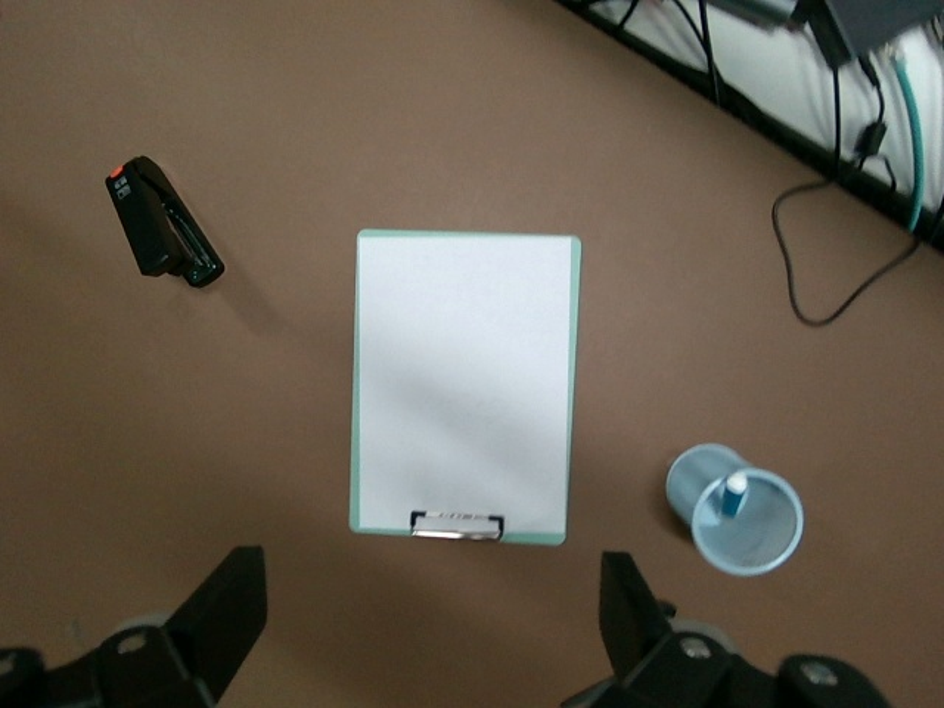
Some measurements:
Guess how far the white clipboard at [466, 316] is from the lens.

Approximately 56.9 cm.

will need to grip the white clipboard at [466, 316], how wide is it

Approximately 22.1 cm.

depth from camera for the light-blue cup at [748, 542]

Approximately 50.9 cm.

